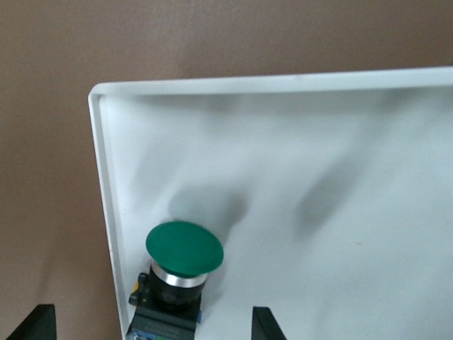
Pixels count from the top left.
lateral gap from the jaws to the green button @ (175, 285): 1cm right.
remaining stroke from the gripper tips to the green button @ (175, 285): 2cm.
